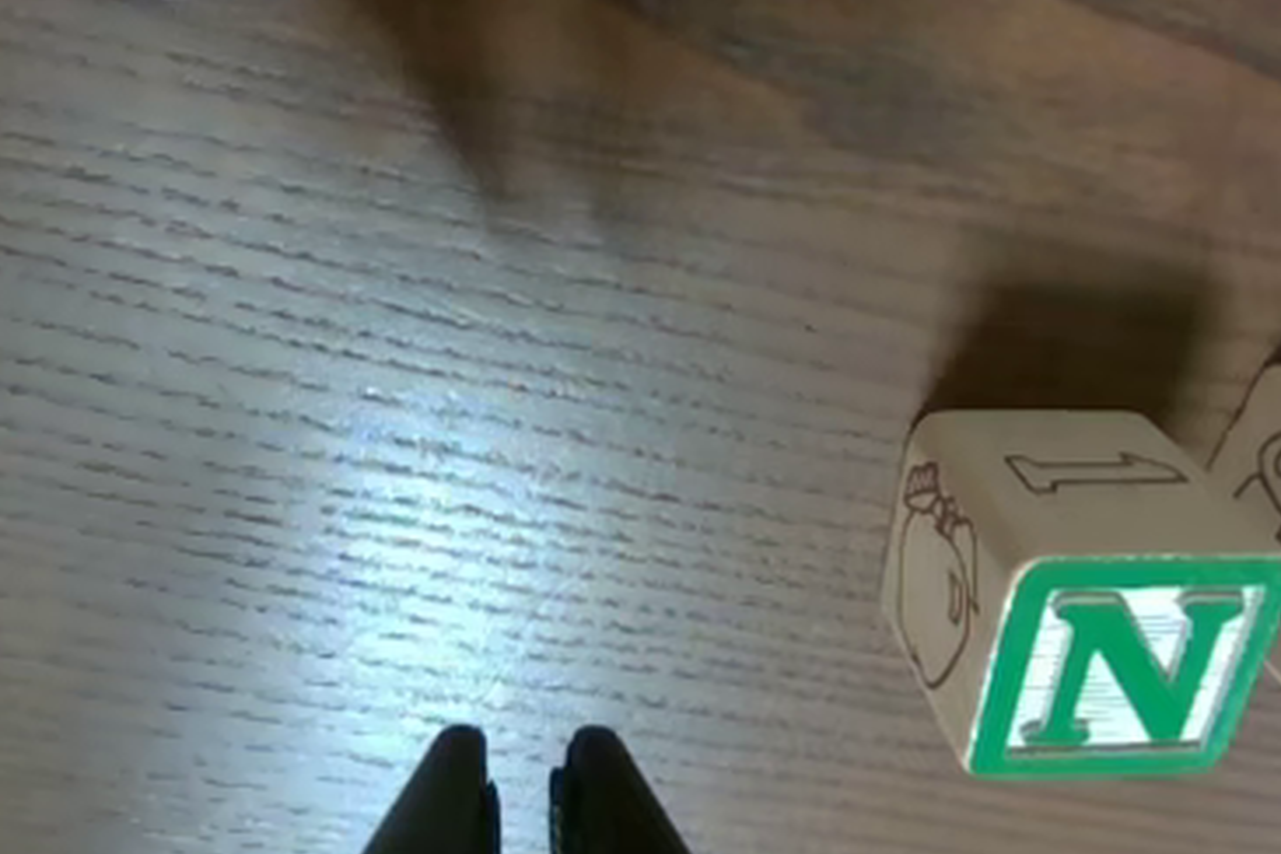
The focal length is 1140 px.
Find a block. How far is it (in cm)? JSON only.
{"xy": [1086, 582], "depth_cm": 11.3}
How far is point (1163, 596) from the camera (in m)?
0.114
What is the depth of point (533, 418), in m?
0.136
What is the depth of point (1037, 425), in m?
0.134
